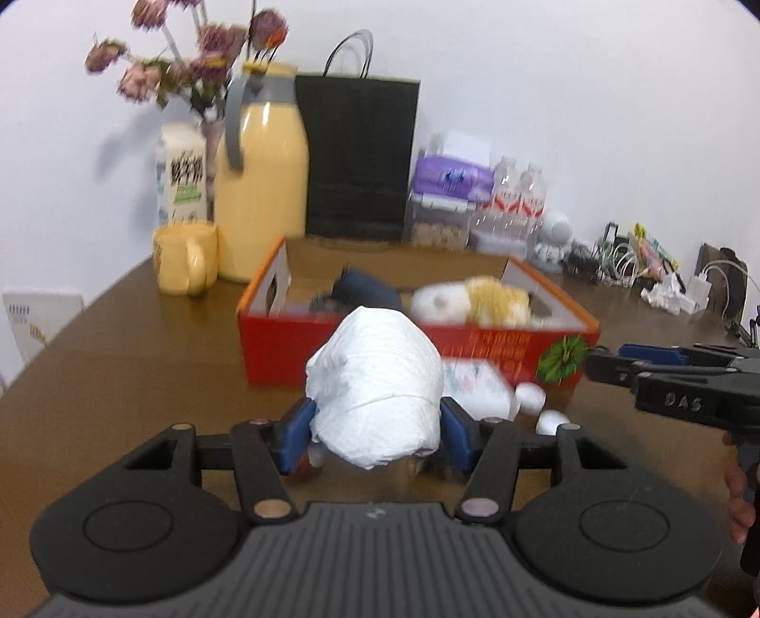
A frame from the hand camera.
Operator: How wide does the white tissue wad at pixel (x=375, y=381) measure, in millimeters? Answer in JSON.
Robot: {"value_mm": 56}
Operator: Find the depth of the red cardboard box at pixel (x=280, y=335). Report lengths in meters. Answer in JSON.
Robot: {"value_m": 0.26}
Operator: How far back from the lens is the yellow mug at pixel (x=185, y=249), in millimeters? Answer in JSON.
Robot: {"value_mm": 400}
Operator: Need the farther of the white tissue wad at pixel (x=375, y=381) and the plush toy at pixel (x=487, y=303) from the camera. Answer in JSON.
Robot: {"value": "plush toy"}
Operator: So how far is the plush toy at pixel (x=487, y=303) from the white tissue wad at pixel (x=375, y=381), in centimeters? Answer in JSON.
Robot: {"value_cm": 28}
